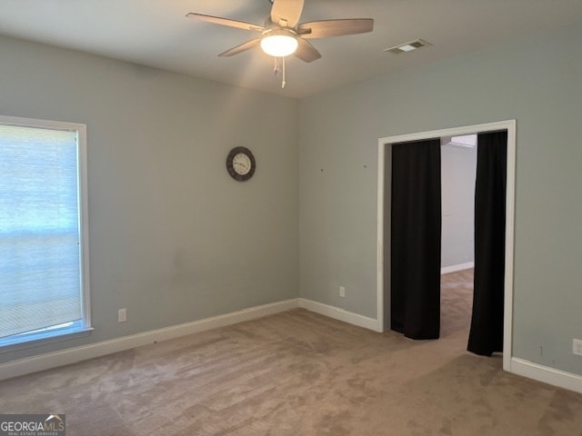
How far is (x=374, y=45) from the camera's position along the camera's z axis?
321 cm

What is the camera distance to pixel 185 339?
3936 mm

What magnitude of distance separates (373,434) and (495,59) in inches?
117

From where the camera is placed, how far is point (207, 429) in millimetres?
2400

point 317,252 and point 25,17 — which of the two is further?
point 317,252

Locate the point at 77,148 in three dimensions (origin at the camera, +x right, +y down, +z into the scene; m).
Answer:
(-1.82, -0.59, 3.36)

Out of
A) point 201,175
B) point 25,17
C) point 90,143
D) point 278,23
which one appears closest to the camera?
point 278,23

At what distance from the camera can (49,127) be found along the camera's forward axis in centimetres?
320

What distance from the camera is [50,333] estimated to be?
3.28m

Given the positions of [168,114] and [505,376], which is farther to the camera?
[168,114]

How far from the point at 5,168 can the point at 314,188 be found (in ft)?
10.1

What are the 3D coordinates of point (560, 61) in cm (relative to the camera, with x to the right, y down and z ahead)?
(197, -115, 288)

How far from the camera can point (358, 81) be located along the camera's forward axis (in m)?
4.22

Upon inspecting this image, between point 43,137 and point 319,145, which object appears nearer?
point 43,137

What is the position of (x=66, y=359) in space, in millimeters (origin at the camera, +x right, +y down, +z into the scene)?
(-1893, 1194, 3324)

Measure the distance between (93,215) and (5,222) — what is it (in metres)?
0.63

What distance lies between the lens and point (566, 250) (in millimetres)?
2881

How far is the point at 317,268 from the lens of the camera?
4.85m

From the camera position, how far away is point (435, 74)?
11.9ft

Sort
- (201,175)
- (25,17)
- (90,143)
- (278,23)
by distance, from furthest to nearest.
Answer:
(201,175), (90,143), (25,17), (278,23)

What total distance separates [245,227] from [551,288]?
9.72 feet

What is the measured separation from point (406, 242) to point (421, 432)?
204 cm

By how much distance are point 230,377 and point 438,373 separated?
166 cm
